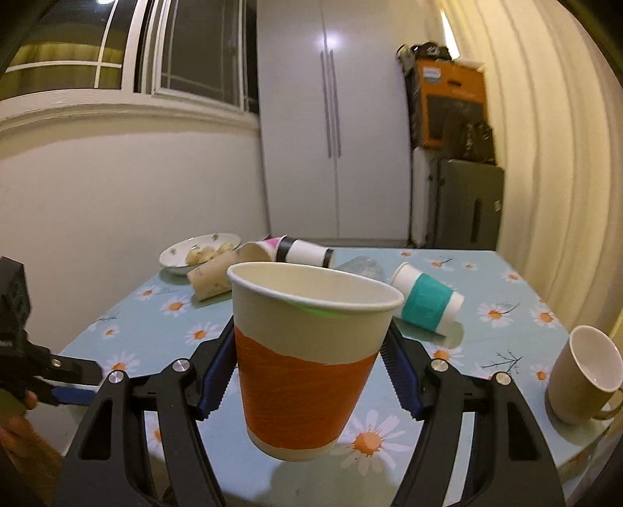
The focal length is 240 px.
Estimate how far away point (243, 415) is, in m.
0.18
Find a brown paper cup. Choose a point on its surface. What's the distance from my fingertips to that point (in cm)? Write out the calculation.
Where the fingertips would meet: at (310, 325), depth ~ 12.9 cm
Brown paper cup: at (208, 279), depth ~ 35.4 cm
Forward = object depth - fingertip depth = 35.4 - 12.9 = 22.5 cm
Right of the fingertips ~ -15.8 cm
Down from the fingertips ~ -0.5 cm
Total distance = sqrt(forward**2 + right**2 + down**2) = sqrt(22.5**2 + (-15.8)**2 + (-0.5)**2) = 27.5 cm
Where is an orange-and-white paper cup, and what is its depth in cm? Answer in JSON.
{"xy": [310, 326], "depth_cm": 6.8}
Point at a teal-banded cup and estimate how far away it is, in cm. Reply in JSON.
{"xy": [431, 305], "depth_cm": 24.2}
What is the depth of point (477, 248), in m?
1.01
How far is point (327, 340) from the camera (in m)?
0.07
